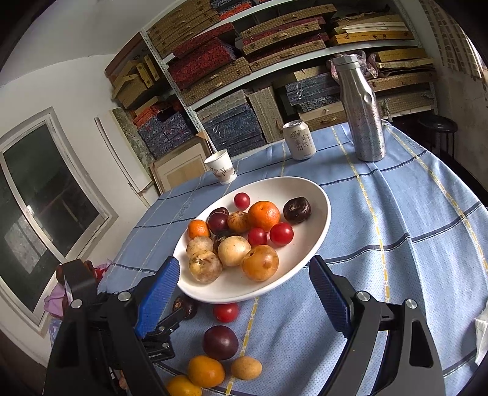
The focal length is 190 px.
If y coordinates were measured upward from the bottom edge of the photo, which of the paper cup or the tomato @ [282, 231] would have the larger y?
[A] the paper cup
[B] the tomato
[A]
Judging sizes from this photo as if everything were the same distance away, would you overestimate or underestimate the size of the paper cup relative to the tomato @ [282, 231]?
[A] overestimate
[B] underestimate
[B]
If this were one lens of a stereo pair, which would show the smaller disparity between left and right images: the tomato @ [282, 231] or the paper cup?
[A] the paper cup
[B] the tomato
[A]
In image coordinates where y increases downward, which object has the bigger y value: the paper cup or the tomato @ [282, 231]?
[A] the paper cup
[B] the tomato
[B]
